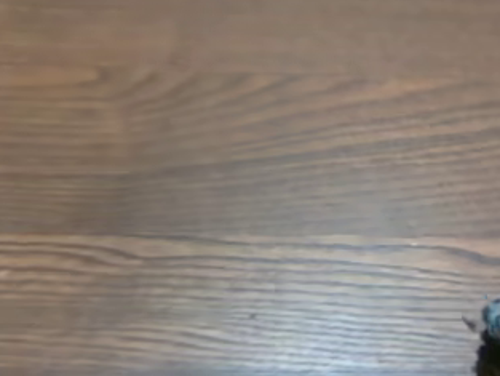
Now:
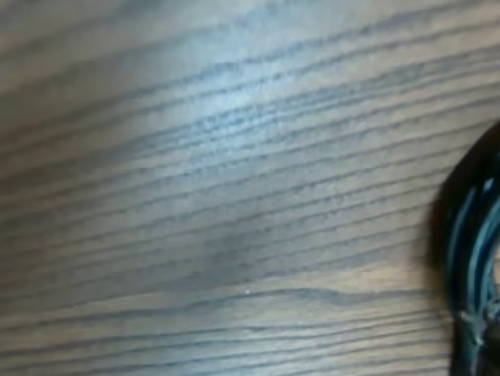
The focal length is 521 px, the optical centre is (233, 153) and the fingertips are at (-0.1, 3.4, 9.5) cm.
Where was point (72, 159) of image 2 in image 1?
[302, 153]
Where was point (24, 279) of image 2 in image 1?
[271, 215]
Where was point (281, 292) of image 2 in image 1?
[439, 247]
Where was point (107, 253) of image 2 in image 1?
[321, 207]
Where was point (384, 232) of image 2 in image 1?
out of view
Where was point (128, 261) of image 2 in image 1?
[334, 213]
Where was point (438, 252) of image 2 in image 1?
out of view
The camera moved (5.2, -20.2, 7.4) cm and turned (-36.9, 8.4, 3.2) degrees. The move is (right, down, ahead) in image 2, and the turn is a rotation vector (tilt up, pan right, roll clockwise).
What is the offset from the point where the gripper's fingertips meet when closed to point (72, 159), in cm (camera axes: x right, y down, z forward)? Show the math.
Same point in image 1: (302, 153)
Lens distortion: small
With the camera's turn undone = (302, 153) rotated by (36.9, -8.4, -3.2) degrees = (218, -240)
Disparity in y = -240 - 159 = -399 px
Pixels from centre = -240 - 153 = -393 px
Depth = (focal length * move down - pixels from centre * move ahead) / disparity = (521 * (-20.2) - (-393) * 7.4) / (-399) = (-10524.2 - (-2908.2)) / (-399) = -7616 / (-399) = 19.1 cm
Right of the camera = (x - centre x) * depth / focal length = (72 - 233) * 19.1 / 521 = -5.9 cm
Down from the camera = (y - centre y) * depth / focal length = (159 - 153) * 19.1 / 521 = 0.2 cm
From the fingertips = (right, down, depth) - fingertips = (-5.9, 0.2, 19.1) - (-0.1, 3.4, 9.5) = (-5.8, -3.2, 9.6) cm
If I closed now, would that point be between the fingertips? no
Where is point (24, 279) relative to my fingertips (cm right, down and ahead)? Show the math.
Same point in image 1: (271, 215)
Lens distortion: small
With the camera's turn undone = (271, 215) rotated by (36.9, -8.4, -3.2) degrees = (185, -150)
Disparity in y = -150 - 279 = -429 px
Pixels from centre = -150 - 153 = -303 px
Depth = (focal length * move down - pixels from centre * move ahead) / disparity = (521 * (-20.2) - (-303) * 7.4) / (-429) = (-10524.2 - (-2242.2)) / (-429) = -8282 / (-429) = 19.3 cm
Right of the camera = (x - centre x) * depth / focal length = (24 - 233) * 19.3 / 521 = -7.7 cm
Down from the camera = (y - centre y) * depth / focal length = (279 - 153) * 19.3 / 521 = 4.7 cm
From the fingertips = (right, down, depth) - fingertips = (-7.7, 4.7, 19.3) - (-0.1, 3.4, 9.5) = (-7.6, 1.3, 9.8) cm
If I closed now, would that point be between the fingertips? no
